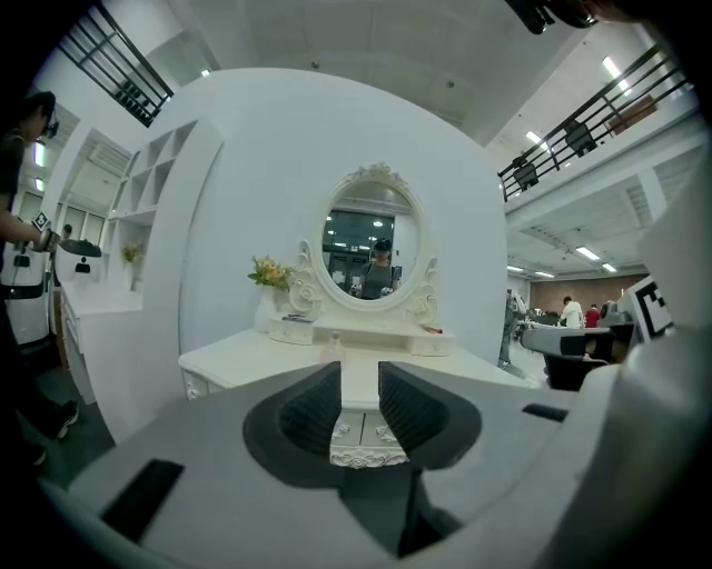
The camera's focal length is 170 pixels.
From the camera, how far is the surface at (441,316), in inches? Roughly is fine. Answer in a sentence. I'd say 28 in.
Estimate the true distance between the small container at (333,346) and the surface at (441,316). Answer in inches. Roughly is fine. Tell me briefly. Looks like 21 in.
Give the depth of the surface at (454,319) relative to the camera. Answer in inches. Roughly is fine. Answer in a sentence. It's roughly 29 in from the lens.
